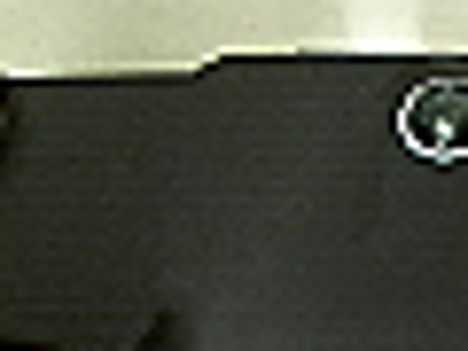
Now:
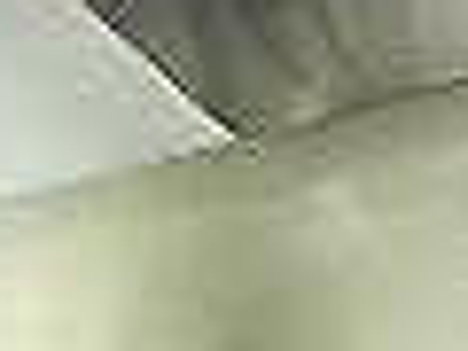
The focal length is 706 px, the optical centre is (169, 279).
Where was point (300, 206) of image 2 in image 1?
out of view
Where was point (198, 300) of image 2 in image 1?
[85, 1]
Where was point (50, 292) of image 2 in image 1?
out of view
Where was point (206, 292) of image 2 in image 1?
out of view
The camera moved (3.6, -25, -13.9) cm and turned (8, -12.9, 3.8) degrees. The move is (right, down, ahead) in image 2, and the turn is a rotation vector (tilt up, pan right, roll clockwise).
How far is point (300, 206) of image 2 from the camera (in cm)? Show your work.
Match in image 1: out of view, so can't triangulate
Depth by eye: about 99.9 cm
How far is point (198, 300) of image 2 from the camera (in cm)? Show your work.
Match in image 1: (85, 1)
Lens distortion: small
Without the rotation = (85, 1) rotated by (-8, 12.9, -3.8) degrees = (231, 111)
Shift in y = 111 - 300 = -189 px
Pixels from centre = 111 - 279 = -168 px
Depth = (focal length * move down - pixels from centre * move ahead) / shift = (706 * (-25) - (-168) * (-13.9)) / (-189) = (-17650 - 2335.2) / (-189) = -19985.2 / (-189) = 105.7 cm
